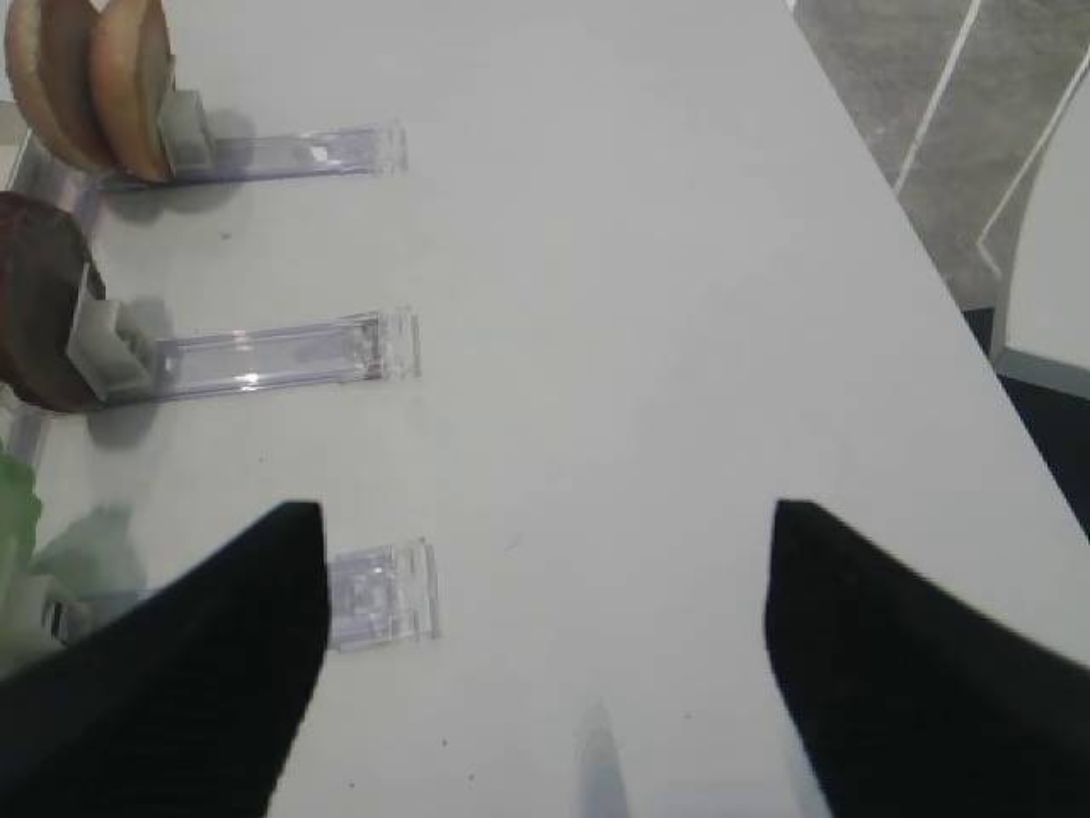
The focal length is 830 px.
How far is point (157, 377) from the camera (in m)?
0.342
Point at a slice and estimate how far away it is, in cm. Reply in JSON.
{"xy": [46, 34], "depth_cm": 32.2}
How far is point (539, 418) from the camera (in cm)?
34.7
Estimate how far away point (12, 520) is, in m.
0.247
